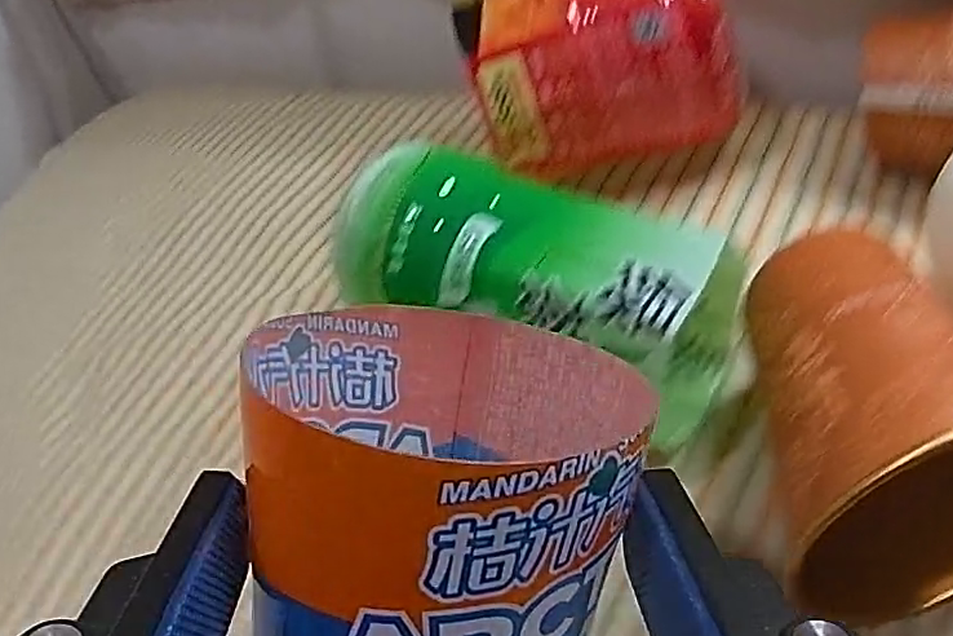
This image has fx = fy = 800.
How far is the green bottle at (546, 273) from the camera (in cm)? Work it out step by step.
True size ≈ 12.2 cm
Edges: (355, 182), (728, 361)
Size in the image = √((728 − 355)² + (361 − 182)²) = 414 px
Depth = focal length × true size ÷ size in the image = 800 × 12.2 ÷ 414 = 23.6 cm
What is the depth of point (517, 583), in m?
0.088
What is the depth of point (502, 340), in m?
0.125
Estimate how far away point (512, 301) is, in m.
0.206
